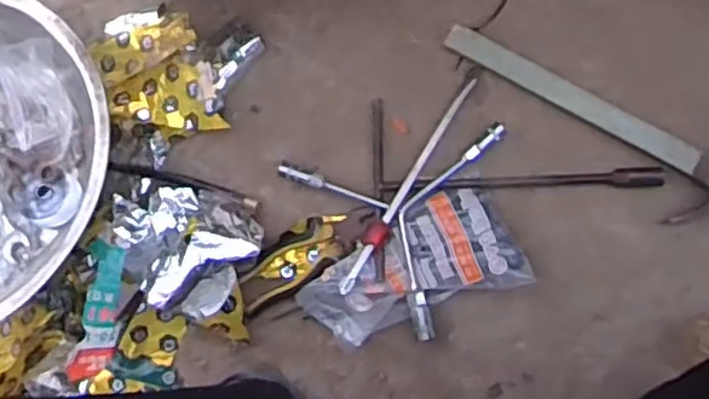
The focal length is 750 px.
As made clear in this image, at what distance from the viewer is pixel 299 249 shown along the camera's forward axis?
821 mm

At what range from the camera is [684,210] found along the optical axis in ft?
2.466

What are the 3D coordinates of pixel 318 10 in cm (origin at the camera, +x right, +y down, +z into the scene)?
(-3.9, -20.9, 82.5)

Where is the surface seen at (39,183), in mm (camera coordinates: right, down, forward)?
(-341, -18, 808)

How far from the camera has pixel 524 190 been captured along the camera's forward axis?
783 millimetres

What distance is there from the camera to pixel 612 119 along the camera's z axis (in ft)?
2.492

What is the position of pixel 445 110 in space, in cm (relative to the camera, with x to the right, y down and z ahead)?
(9.9, -9.6, 80.7)

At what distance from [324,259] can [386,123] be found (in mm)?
162

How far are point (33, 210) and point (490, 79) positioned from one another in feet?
1.671

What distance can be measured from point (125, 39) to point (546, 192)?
492 mm

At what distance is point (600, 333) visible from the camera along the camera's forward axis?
29.34 inches

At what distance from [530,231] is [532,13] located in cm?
23.3

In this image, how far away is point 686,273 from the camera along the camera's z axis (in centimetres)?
76.0

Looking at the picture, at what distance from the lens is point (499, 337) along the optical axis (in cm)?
77.6

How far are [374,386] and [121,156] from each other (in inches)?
14.96

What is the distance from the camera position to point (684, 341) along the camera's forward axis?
0.725 m

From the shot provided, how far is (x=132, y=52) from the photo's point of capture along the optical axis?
2.728 feet

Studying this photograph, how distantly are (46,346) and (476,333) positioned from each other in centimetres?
47.2
